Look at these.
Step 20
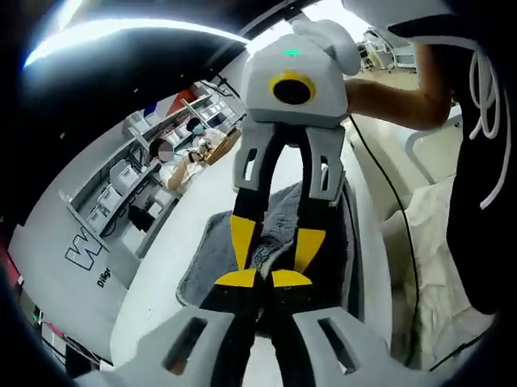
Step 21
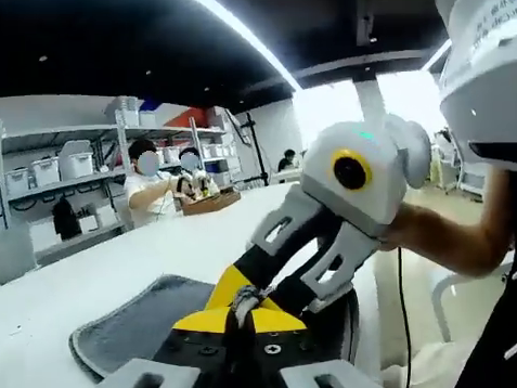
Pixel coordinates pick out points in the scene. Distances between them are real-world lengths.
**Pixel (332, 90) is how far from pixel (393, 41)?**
It's about 7.3 feet.

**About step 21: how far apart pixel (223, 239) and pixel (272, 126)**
Best guess: 17.7 feet.

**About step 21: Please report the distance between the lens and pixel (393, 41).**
Roughly 11.0 feet from the viewpoint.

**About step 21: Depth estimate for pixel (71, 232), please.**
Somewhere near 5.9 feet.

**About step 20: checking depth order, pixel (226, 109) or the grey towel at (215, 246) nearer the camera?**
Should be the grey towel at (215, 246).

